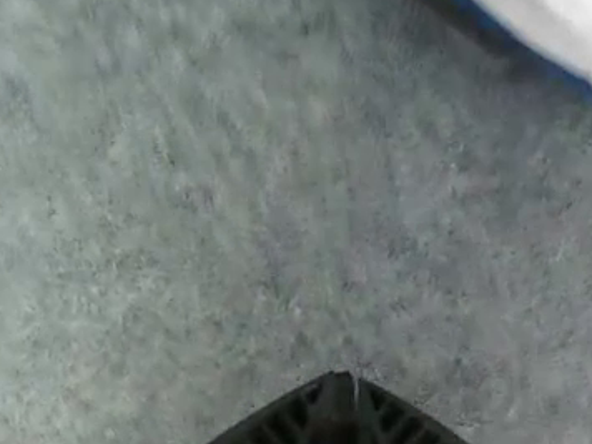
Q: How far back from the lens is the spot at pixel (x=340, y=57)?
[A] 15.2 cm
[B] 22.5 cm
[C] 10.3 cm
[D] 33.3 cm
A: [B] 22.5 cm
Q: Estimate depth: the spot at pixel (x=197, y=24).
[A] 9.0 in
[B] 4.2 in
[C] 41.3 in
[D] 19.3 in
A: [A] 9.0 in
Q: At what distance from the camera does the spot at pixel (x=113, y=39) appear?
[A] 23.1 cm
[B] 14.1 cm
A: [A] 23.1 cm
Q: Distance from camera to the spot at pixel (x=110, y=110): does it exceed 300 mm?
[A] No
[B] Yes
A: [A] No
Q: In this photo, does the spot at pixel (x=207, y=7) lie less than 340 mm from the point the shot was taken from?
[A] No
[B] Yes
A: [B] Yes
